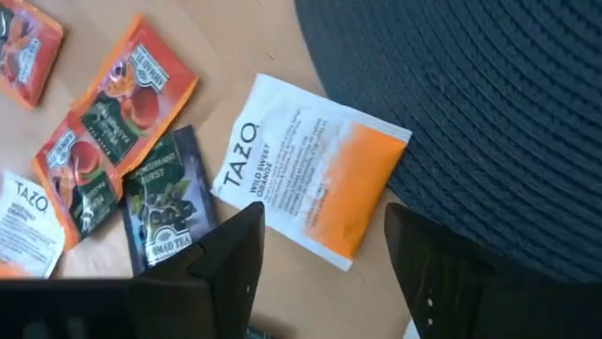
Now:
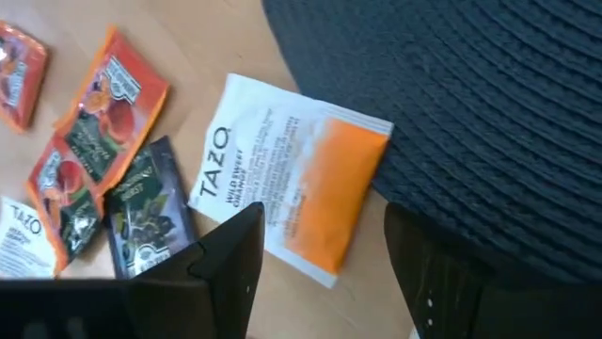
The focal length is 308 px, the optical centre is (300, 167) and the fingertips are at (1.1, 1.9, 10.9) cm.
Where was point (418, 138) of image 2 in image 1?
[430, 147]
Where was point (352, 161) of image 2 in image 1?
[372, 162]
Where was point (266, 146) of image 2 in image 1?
[293, 143]
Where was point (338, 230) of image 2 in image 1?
[356, 221]
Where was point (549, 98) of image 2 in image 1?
[540, 123]
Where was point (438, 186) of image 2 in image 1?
[444, 189]
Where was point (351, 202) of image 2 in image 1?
[369, 198]
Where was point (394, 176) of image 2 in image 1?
[407, 178]
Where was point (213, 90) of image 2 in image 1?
[242, 86]
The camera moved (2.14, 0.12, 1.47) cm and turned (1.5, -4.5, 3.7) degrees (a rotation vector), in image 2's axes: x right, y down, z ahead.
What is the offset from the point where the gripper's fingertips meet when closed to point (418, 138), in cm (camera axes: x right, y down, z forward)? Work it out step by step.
Match in image 1: (430, 147)
Lens distortion: small
Without the rotation = (430, 147) rotated by (-1.5, 4.5, -3.7) degrees = (458, 145)
Parallax in x = 458 - 418 = 40 px
Pixels from centre = 458 - 300 = 158 px
Depth = (focal length × move right - pixels from centre × move ahead) / parallax = (308 × 2.14 - 158 × 1.47) / 40 = (659.12 - 232.26) / 40 = 426.86 / 40 = 10.7 cm
Right of the camera = (x - centre x) × depth / focal length = (418 - 300) × 10.7 / 308 = 4.1 cm
Down from the camera = (y - centre y) × depth / focal length = (138 - 167) × 10.7 / 308 = -1.0 cm
Offset = (right, down, depth) - fingertips = (4.1, -1.0, 10.7) - (1.1, 1.9, 10.9) = (3.0, -2.9, -0.2) cm
Between the fingers? no
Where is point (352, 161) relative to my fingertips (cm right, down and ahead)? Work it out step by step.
Match in image 1: (372, 162)
Lens distortion: small
Without the rotation = (372, 162) rotated by (-1.5, 4.5, -3.7) degrees = (398, 165)
Parallax in x = 398 - 352 = 46 px
Pixels from centre = 398 - 300 = 98 px
Depth = (focal length × move right - pixels from centre × move ahead) / parallax = (308 × 2.14 - 98 × 1.47) / 46 = (659.12 - 144.06) / 46 = 515.06 / 46 = 11.2 cm
Right of the camera = (x - centre x) × depth / focal length = (352 - 300) × 11.2 / 308 = 1.9 cm
Down from the camera = (y - centre y) × depth / focal length = (161 - 167) × 11.2 / 308 = -0.2 cm
Offset = (right, down, depth) - fingertips = (1.9, -0.2, 11.2) - (1.1, 1.9, 10.9) = (0.8, -2.1, 0.3) cm
Between the fingers? no
